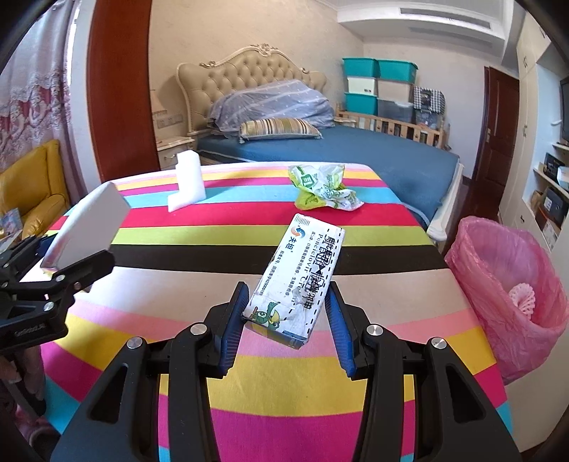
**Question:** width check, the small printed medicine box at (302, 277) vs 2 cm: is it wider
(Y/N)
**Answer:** Y

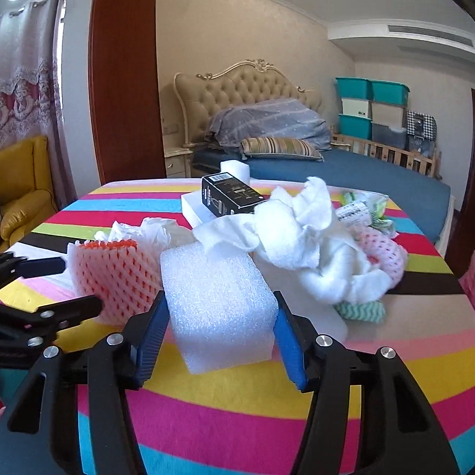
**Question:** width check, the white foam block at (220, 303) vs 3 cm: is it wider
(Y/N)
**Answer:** Y

